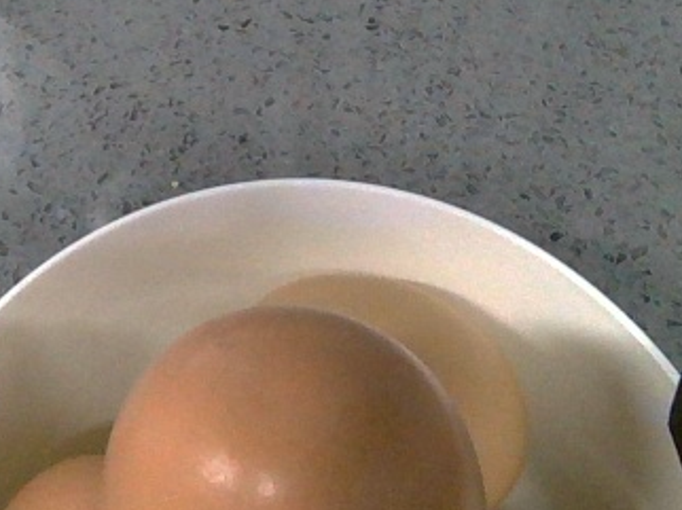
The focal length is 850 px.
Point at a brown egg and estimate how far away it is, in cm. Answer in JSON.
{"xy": [295, 502], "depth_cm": 8.0}
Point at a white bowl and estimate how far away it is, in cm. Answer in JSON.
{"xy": [191, 259], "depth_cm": 14.3}
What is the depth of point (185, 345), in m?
0.092
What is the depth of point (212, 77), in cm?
22.4
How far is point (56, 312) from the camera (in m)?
0.135
